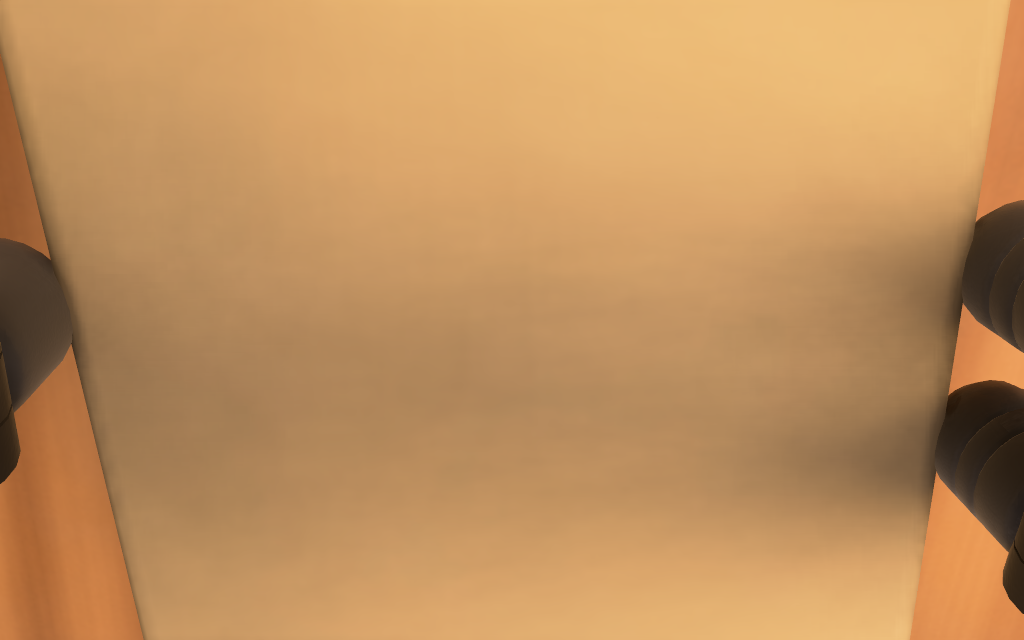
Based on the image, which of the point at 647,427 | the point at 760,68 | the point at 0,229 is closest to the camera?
the point at 760,68

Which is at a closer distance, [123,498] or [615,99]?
[615,99]

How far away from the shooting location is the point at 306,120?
0.136 m

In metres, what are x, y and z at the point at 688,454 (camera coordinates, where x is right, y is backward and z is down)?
(0.029, -0.158, 0.022)

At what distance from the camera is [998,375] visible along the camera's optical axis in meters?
0.271

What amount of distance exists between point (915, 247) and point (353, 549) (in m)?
0.102

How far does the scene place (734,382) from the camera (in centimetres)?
15.2

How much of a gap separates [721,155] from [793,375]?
1.48 inches

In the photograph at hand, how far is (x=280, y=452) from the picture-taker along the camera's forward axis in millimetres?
158

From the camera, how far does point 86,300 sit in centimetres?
14.7

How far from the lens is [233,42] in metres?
0.132

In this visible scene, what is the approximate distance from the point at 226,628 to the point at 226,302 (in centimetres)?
6.3

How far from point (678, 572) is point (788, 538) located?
0.064 ft

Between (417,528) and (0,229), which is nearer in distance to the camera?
(417,528)

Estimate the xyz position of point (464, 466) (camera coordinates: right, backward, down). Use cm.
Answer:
(-0.8, -15.9, 2.4)

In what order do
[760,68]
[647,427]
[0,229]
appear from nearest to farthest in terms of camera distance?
1. [760,68]
2. [647,427]
3. [0,229]

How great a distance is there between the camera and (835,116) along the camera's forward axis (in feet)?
0.444

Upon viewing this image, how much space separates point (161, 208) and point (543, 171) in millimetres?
56

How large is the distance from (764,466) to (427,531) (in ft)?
0.186

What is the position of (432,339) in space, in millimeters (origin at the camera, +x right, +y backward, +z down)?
(-12, -150, 3)

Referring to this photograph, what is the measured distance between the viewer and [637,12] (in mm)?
130

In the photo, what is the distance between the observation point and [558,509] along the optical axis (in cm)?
16.2

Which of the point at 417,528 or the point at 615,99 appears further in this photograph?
the point at 417,528
